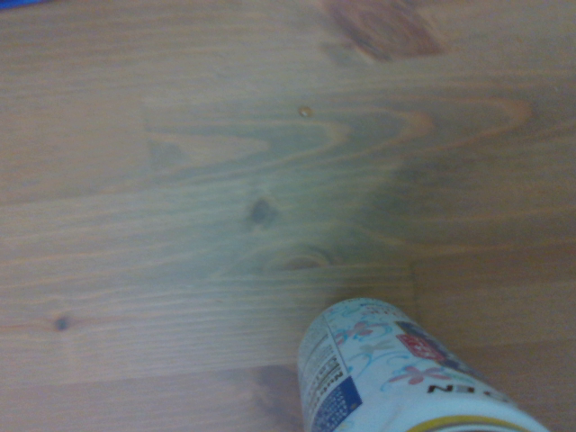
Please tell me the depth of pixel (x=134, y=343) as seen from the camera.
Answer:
about 26.4 cm
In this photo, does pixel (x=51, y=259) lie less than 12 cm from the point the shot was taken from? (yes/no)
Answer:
no
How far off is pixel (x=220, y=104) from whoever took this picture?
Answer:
about 25.7 cm
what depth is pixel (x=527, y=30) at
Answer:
about 25.2 cm
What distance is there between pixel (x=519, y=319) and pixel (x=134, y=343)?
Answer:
about 18.2 cm
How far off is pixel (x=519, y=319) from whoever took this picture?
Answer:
about 25.7 cm
